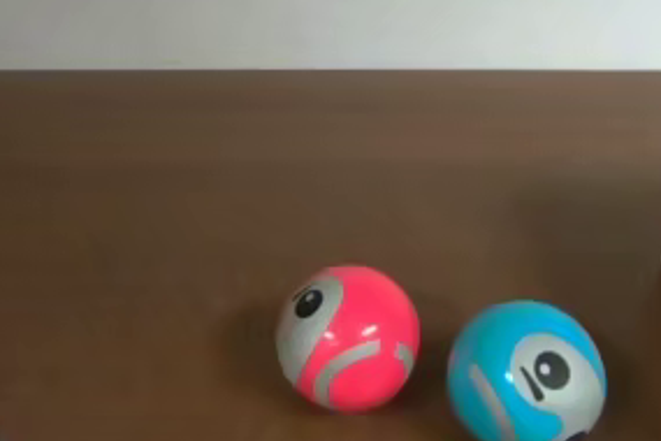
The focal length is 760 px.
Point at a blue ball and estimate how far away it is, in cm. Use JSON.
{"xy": [529, 384], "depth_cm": 26.6}
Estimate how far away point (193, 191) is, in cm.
45.7
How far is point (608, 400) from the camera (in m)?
0.318
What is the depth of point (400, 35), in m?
0.616
